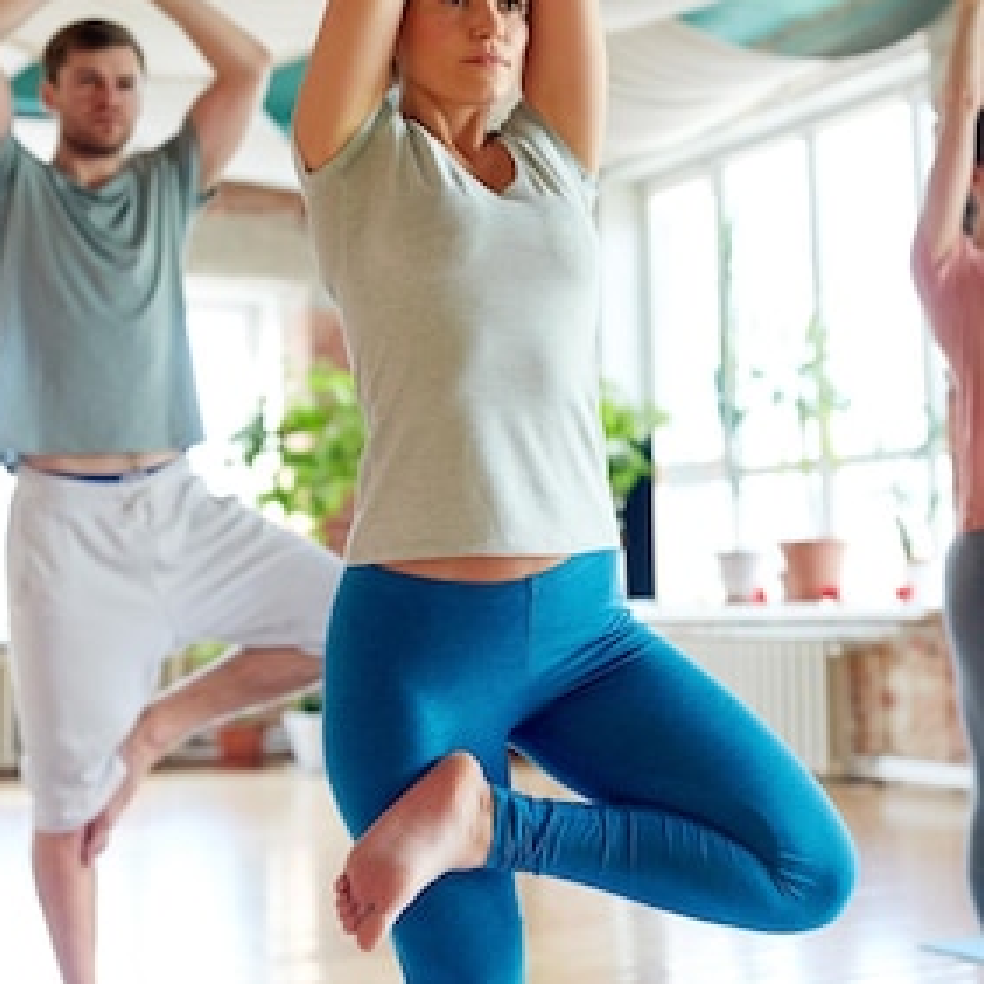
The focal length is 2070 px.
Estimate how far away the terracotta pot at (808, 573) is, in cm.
829.7
